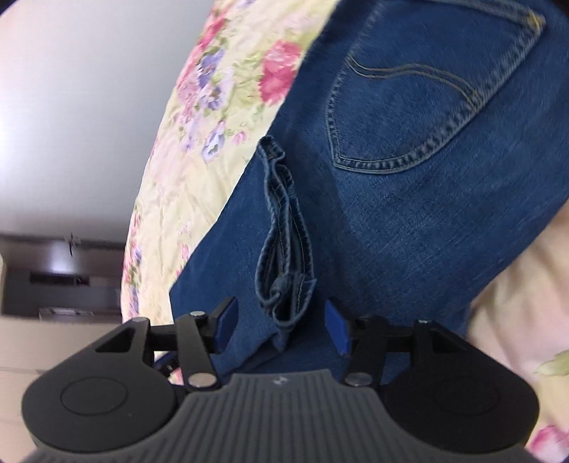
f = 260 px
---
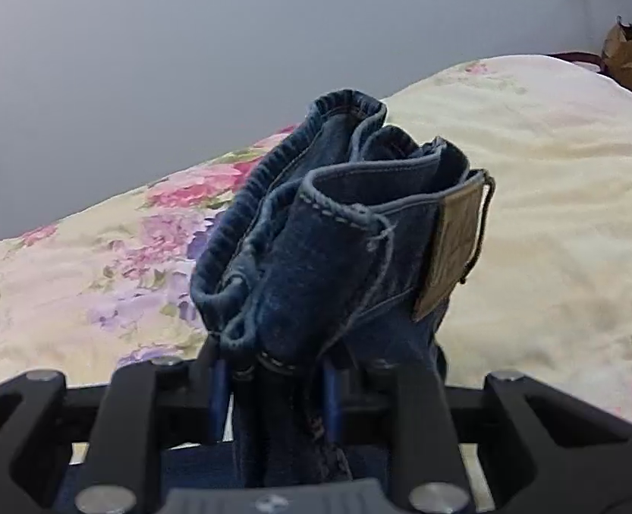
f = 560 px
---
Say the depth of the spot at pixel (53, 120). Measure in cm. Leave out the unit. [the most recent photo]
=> 185.5
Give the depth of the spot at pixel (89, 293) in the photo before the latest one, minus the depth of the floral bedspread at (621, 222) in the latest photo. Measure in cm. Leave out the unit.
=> 325.9
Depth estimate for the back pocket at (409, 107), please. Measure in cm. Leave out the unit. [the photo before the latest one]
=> 14.6
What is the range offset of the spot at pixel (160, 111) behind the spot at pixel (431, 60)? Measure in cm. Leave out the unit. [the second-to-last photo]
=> 150.9
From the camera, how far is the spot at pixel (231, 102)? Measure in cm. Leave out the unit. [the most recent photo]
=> 188.1
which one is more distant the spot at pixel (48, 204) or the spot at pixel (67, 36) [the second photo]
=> spot at pixel (48, 204)
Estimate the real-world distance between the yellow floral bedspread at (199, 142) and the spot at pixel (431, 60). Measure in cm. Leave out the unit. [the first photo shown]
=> 41.7
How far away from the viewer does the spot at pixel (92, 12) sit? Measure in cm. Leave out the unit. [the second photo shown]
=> 168.9
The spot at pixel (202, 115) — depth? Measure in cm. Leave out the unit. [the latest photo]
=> 189.6
